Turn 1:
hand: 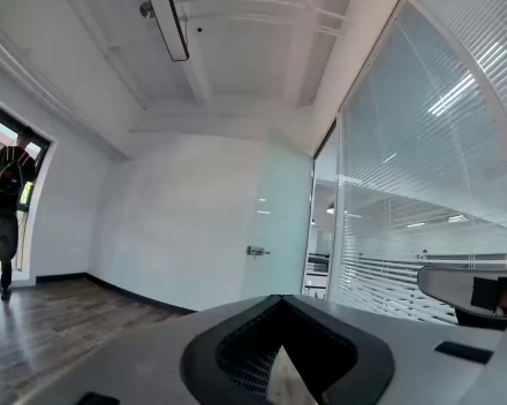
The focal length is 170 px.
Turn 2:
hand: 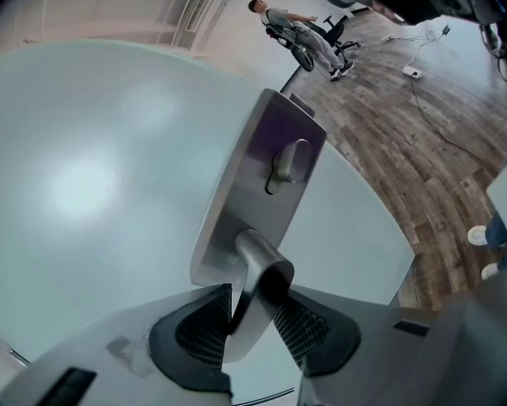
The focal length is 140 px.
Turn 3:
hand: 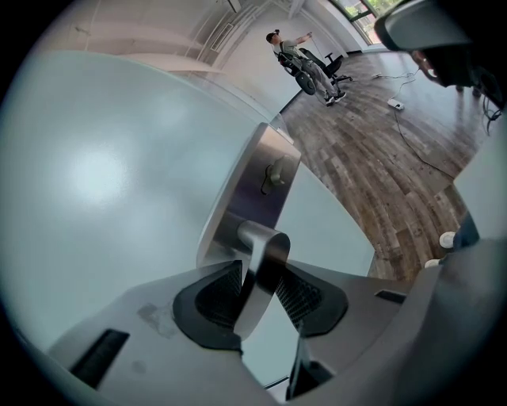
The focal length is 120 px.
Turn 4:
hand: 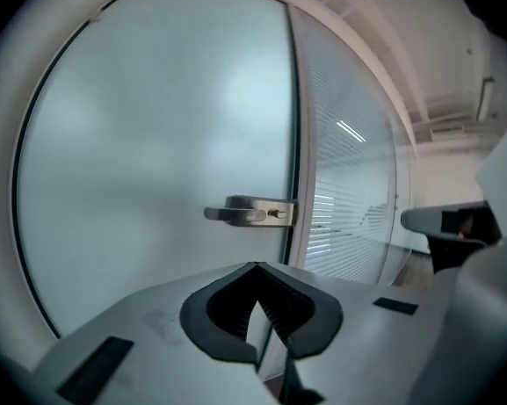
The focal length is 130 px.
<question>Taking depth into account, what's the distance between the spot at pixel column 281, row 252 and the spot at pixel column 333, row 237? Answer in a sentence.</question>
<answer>A straight line from the spot at pixel column 281, row 252 to the spot at pixel column 333, row 237 would be 25 centimetres long.</answer>
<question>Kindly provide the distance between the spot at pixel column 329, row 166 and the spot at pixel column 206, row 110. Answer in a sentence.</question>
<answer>Between the spot at pixel column 329, row 166 and the spot at pixel column 206, row 110, the distance is 41 centimetres.</answer>
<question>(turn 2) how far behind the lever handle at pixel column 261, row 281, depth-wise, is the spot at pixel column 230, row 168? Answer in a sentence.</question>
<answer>The extra depth of the spot at pixel column 230, row 168 over the lever handle at pixel column 261, row 281 is 3 centimetres.</answer>
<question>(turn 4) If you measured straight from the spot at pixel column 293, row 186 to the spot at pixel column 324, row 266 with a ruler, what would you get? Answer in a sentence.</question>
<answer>Measured in 3D, the distance from the spot at pixel column 293, row 186 to the spot at pixel column 324, row 266 is 35 centimetres.</answer>
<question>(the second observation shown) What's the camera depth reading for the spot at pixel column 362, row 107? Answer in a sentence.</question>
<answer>From where the picture was taken, the spot at pixel column 362, row 107 is about 119 centimetres away.</answer>
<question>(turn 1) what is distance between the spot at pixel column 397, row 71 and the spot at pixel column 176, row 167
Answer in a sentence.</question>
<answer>The distance from the spot at pixel column 397, row 71 to the spot at pixel column 176, row 167 is 262 centimetres.</answer>
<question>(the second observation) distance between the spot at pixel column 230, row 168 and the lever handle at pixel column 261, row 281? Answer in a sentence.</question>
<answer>The spot at pixel column 230, row 168 and the lever handle at pixel column 261, row 281 sit about 8 centimetres from each other.</answer>
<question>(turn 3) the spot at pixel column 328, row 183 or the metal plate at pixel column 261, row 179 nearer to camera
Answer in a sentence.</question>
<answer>Of the spot at pixel column 328, row 183 and the metal plate at pixel column 261, row 179, the shallower in depth is the metal plate at pixel column 261, row 179.</answer>
